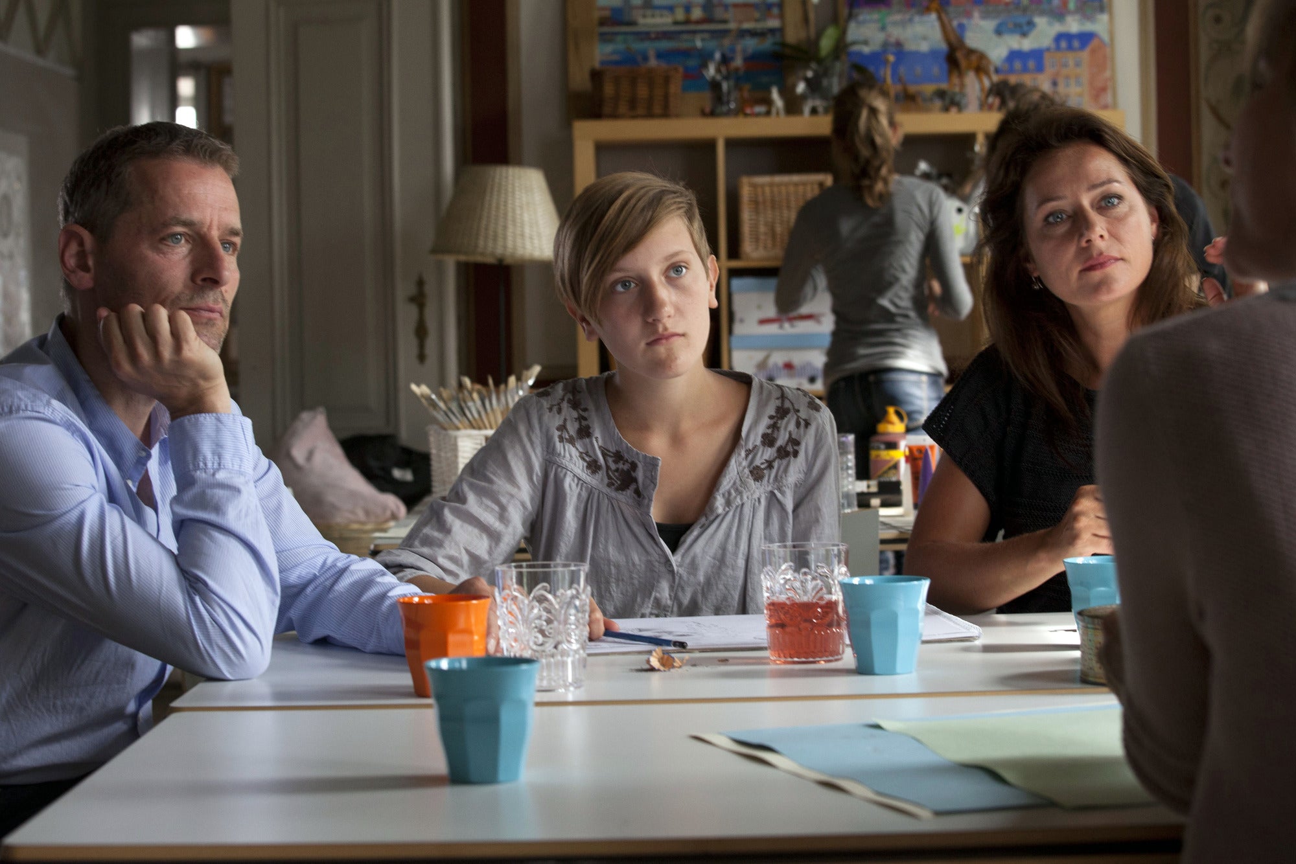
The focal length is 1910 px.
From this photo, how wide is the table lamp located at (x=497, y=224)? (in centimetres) About 26.9 centimetres
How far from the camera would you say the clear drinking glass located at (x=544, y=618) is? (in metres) About 1.598 metres
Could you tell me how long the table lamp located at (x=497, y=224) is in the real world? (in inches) About 19.7 inches
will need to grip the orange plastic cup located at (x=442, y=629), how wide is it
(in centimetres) About 8.4 centimetres
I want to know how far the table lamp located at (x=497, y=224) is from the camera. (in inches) About 175.7 inches
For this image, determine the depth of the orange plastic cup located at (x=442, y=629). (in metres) About 1.559 metres
